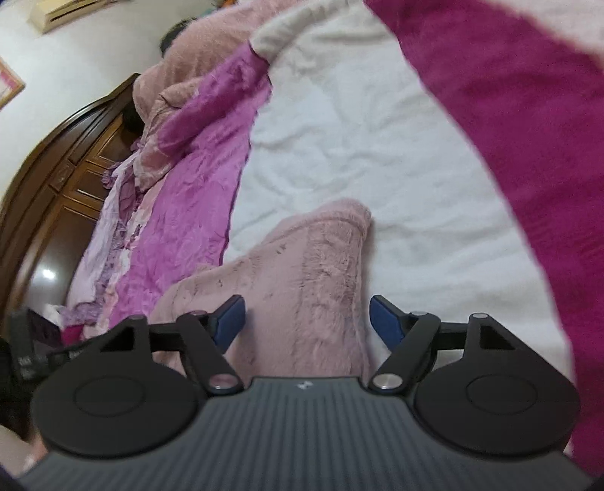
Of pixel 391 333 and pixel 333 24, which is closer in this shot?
pixel 391 333

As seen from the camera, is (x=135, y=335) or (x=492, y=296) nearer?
(x=135, y=335)

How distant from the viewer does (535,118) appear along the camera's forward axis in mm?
146

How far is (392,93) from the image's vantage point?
27.1 cm

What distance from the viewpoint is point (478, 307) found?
0.127 metres

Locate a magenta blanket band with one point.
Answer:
(529, 132)

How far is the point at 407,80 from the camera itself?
0.880ft

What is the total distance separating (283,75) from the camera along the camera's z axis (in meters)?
0.518

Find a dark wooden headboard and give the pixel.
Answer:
(57,166)

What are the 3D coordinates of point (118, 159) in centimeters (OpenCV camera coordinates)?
(-107.3, -42.5, 130.1)

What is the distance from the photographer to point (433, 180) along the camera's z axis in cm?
19.0

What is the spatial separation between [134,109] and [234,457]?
1.777 metres

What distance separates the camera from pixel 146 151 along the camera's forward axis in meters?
0.748

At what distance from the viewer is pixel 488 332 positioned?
75 millimetres

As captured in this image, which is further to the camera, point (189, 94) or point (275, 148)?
point (189, 94)

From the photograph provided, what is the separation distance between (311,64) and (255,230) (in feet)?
1.152

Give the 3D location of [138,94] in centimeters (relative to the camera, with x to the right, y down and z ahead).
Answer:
(-84.7, -70.3, 110.6)

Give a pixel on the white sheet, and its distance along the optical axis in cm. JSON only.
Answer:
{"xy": [359, 132], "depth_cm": 27.2}

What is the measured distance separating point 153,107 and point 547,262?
1.141 m

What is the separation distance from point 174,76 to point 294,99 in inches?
33.01
